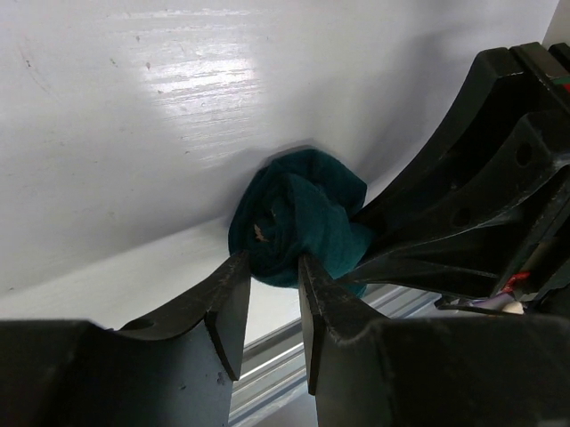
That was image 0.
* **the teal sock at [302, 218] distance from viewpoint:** 14 cm.
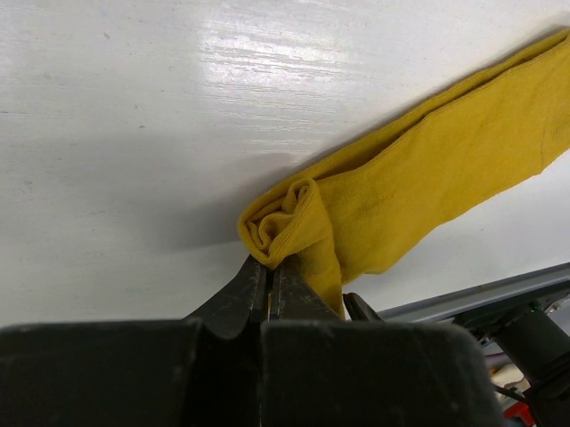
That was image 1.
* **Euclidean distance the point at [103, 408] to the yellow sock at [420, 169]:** 16 cm.
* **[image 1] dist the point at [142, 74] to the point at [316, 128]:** 6 cm.
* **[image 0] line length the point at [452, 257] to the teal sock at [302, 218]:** 8 cm.
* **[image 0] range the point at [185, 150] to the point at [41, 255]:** 7 cm.
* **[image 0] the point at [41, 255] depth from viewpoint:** 13 cm.
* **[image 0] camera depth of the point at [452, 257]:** 17 cm.
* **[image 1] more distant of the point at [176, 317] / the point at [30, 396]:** The point at [176, 317].
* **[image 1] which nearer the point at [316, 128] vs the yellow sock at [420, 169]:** The point at [316, 128].
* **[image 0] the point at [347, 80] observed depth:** 17 cm.
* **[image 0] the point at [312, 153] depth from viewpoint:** 17 cm.
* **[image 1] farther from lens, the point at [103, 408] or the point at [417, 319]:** The point at [417, 319].
